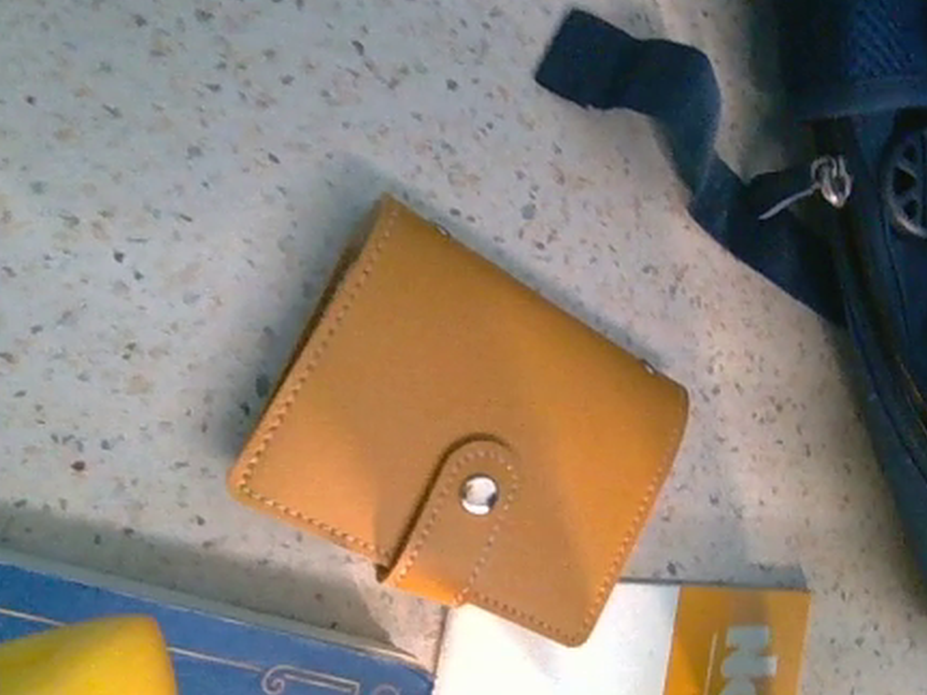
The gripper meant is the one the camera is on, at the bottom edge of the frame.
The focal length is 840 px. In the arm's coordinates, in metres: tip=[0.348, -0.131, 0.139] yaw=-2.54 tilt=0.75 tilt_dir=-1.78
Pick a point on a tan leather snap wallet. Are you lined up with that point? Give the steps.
Tan leather snap wallet: at (459, 418)
Where the gripper would land if it went straight down: (307, 523)
Gap right in the picture ≈ 0.035 m
Gap up in the picture ≈ 0.022 m
Picture right, in the arm's axes = (cos(yaw), sin(yaw)) = (cos(-2.54), sin(-2.54)) = (-0.824, -0.566)
Picture up, in the arm's axes = (-sin(yaw), cos(yaw)) = (0.566, -0.824)
Move = gap right * picture right + gap up * picture up = 0.035 * (-0.824, -0.566) + 0.022 * (0.566, -0.824) = (-0.016, -0.038) m
Goal = tip + move = (0.348, -0.131) + (-0.016, -0.038) = (0.332, -0.169) m
Distance to move = sqrt((-0.016)^2 + (-0.038)^2) = 0.041 m
Lined up (within 0.02 m)? 0.041 >= 0.02, so no
